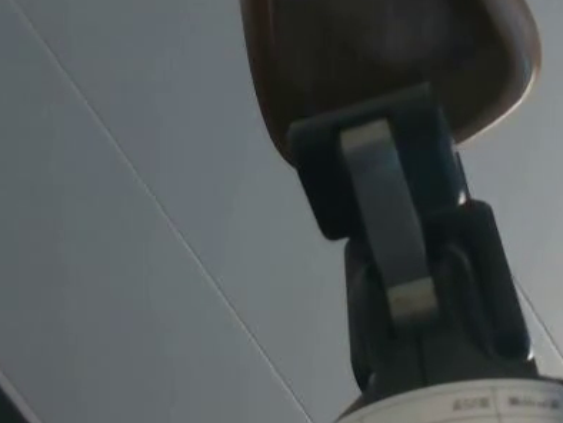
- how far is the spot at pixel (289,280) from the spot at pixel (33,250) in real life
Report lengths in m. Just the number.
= 0.41
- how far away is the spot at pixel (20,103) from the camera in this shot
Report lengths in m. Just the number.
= 1.33
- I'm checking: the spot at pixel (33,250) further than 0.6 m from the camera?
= yes
